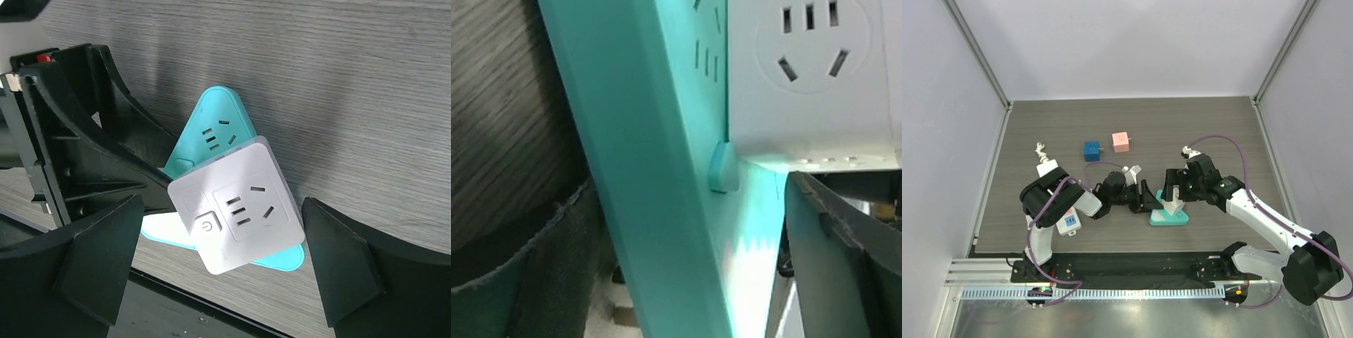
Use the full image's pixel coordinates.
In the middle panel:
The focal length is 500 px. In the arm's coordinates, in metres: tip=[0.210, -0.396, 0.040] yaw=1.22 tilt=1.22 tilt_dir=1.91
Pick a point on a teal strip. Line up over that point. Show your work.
Teal strip: at (644, 127)
Where the gripper would land: (697, 177)
Error right in the picture ≈ -0.029 m
Error up in the picture ≈ 0.021 m
Picture right, in the arm's axes = (cos(yaw), sin(yaw)) = (cos(1.22), sin(1.22)) = (0.344, 0.939)
Picture up, in the arm's axes = (-sin(yaw), cos(yaw)) = (-0.939, 0.344)
Move = error right * picture right + error up * picture up = -0.029 * (0.344, 0.939) + 0.021 * (-0.939, 0.344) = (-0.030, -0.020) m
Target = tip + move = (0.210, -0.396) + (-0.030, -0.020) = (0.180, -0.416) m
Distance to move = sqrt((-0.030)^2 + (-0.020)^2) = 0.036 m
Lined up to begin with (within 0.02 m)? 0.036 >= 0.02, so no
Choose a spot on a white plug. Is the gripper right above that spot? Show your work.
White plug: at (841, 49)
Where the gripper would land: (697, 177)
Error right in the picture ≈ 0.012 m
Error up in the picture ≈ 0.038 m
Picture right, in the arm's axes = (cos(yaw), sin(yaw)) = (cos(1.22), sin(1.22)) = (0.344, 0.939)
Picture up, in the arm's axes = (-sin(yaw), cos(yaw)) = (-0.939, 0.344)
Move = error right * picture right + error up * picture up = 0.012 * (0.344, 0.939) + 0.038 * (-0.939, 0.344) = (-0.032, 0.024) m
Target = tip + move = (0.210, -0.396) + (-0.032, 0.024) = (0.178, -0.372) m
Distance to move = sqrt((-0.032)^2 + 0.024^2) = 0.040 m
Lined up (within 0.02 m)? 0.040 >= 0.02, so no
